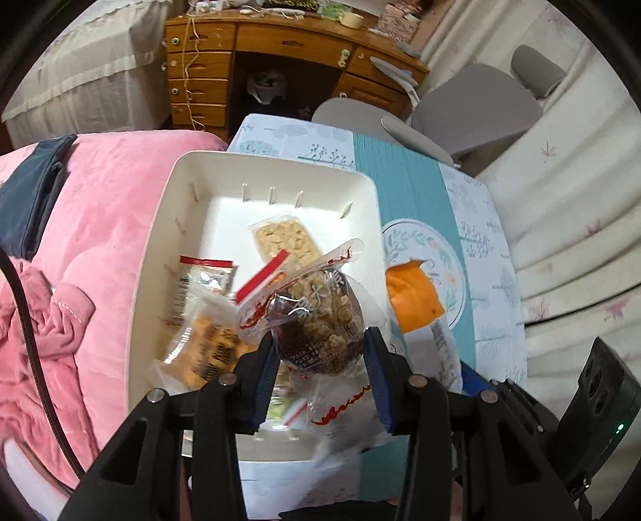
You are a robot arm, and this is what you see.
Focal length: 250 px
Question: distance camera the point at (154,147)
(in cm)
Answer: 45.1 centimeters or so.

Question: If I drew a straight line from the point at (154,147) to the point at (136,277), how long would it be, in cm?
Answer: The distance is about 33.3 centimeters.

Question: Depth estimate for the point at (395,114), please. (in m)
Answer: 1.011 meters from the camera.

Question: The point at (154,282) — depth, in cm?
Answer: I'd say 21.5 centimeters.

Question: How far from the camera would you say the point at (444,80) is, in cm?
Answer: Its depth is about 69.9 centimeters.

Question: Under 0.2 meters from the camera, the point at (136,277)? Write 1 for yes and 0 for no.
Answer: 0

